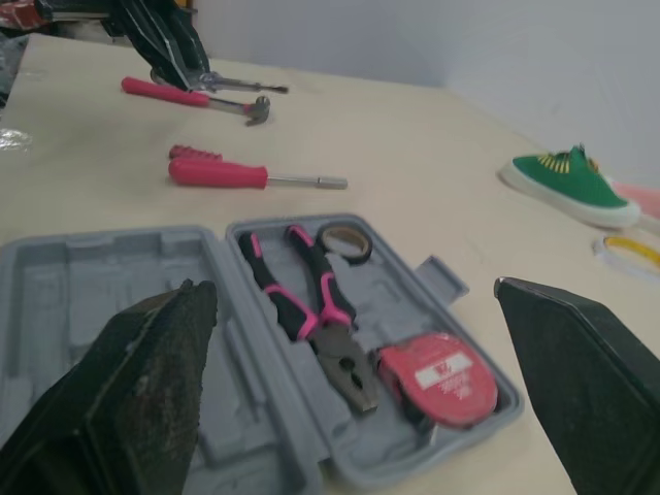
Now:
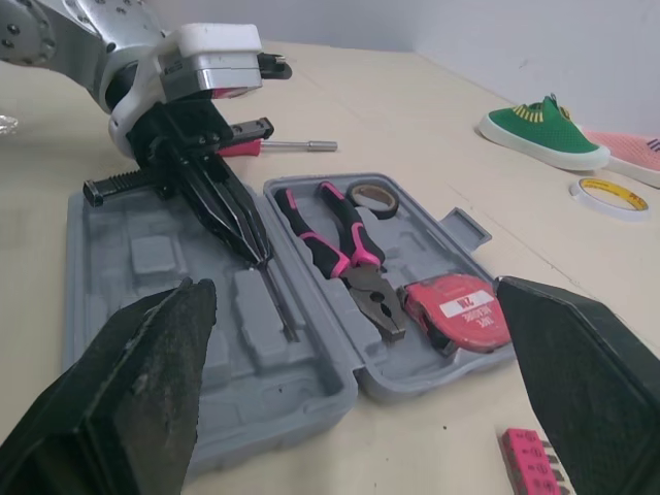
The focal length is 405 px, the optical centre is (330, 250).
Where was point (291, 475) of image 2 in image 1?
out of view
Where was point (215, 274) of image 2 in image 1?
hidden
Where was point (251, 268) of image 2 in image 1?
hidden
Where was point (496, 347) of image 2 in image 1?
[476, 422]
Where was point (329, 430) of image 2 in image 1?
out of view
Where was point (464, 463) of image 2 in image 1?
out of view
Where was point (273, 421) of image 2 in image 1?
out of view
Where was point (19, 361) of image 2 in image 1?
out of view
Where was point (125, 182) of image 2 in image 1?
moved
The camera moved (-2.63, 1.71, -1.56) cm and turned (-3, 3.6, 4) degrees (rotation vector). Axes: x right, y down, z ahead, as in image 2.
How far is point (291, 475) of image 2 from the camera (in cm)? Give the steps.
Match in image 1: out of view, so can't triangulate
Depth ≈ 17.3 cm
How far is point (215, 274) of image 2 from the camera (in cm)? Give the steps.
Match in image 1: hidden, so can't triangulate
Depth ≈ 23.4 cm
